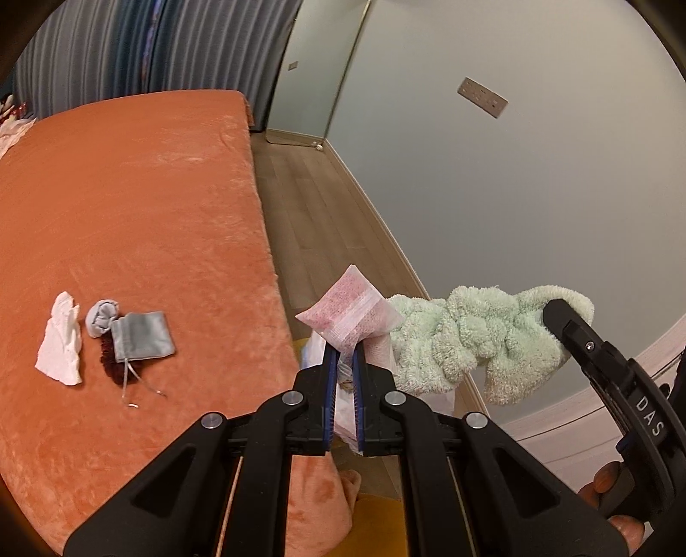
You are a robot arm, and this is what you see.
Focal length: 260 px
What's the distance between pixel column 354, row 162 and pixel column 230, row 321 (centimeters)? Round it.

154 centimeters

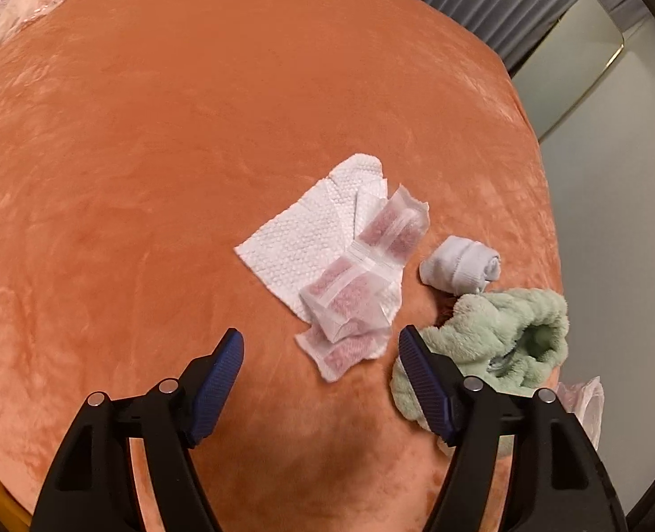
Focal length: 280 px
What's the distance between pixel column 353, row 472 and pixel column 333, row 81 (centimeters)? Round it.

39 centimeters

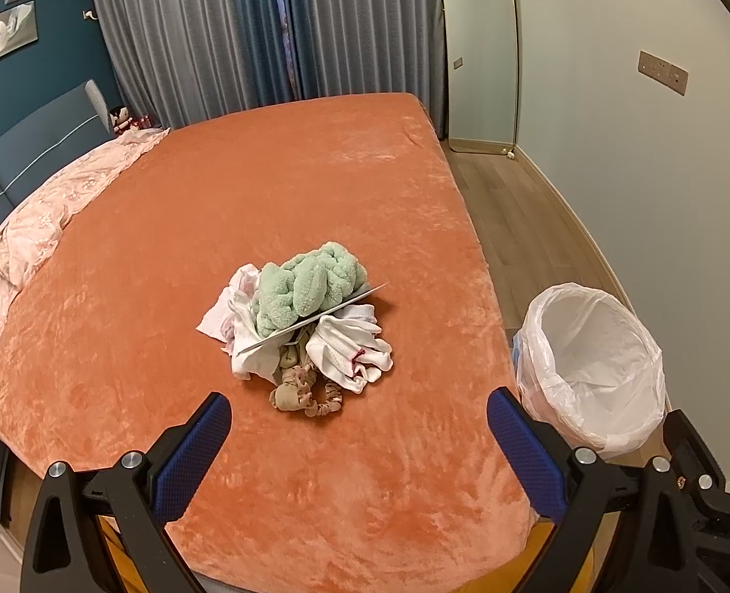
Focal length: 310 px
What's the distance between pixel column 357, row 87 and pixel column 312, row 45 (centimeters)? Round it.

41 centimeters

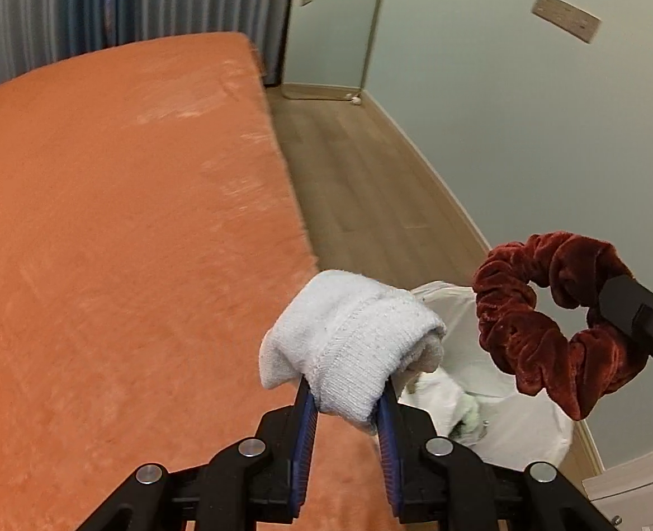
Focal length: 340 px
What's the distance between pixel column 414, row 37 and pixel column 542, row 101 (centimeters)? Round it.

83 centimeters

